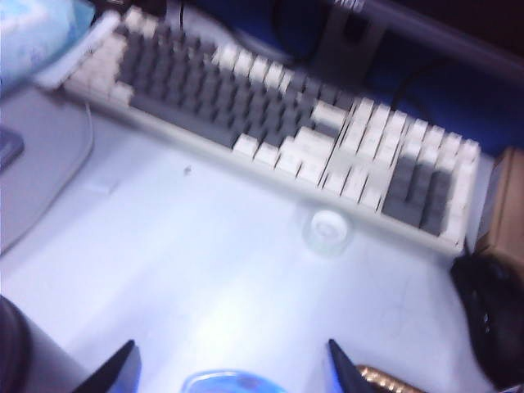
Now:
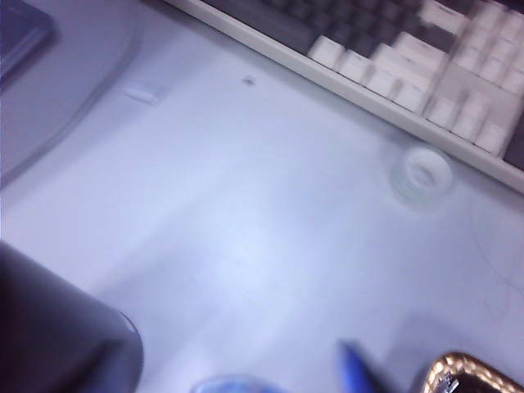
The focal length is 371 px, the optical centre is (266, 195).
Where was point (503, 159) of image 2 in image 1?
[382, 211]
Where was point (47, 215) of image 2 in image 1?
[26, 296]
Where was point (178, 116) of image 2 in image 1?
[132, 203]
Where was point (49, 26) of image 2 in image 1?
[20, 140]
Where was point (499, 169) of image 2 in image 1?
[379, 219]
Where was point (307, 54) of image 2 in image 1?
[232, 147]
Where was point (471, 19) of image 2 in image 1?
[352, 113]
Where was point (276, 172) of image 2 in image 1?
[215, 240]
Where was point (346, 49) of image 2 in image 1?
[261, 142]
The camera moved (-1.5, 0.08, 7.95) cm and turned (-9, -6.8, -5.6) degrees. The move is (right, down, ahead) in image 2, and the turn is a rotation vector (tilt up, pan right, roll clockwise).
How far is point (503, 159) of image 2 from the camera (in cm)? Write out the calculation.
Match in image 1: (382, 211)
Lens distortion: small
Without the rotation = (382, 211) rotated by (9, 6.8, 5.6) degrees = (434, 166)
Parallax in x = 434 − 503 = -69 px
Pixels from centre = 434 − 266 = 168 px
Depth = (focal length × move right − pixels from centre × move ahead) ÷ parallax = (371 × (-1.5) − 168 × 7.95) ÷ (-69) = (-556.5 − 1335.6) ÷ (-69) = -1892.1 ÷ (-69) = 27.4 cm
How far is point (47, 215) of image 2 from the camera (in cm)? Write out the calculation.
Match in image 1: (26, 296)
Lens distortion: small
Without the rotation = (26, 296) rotated by (9, 6.8, 5.6) degrees = (84, 212)
Parallax in x = 84 − 47 = 37 px
Pixels from centre = 84 − 266 = -182 px
Depth = (focal length × move right − pixels from centre × move ahead) ÷ parallax = (371 × (-1.5) − (-182) × 7.95) ÷ 37 = (-556.5 − (-1446.9)) ÷ 37 = 890.4 ÷ 37 = 24.1 cm
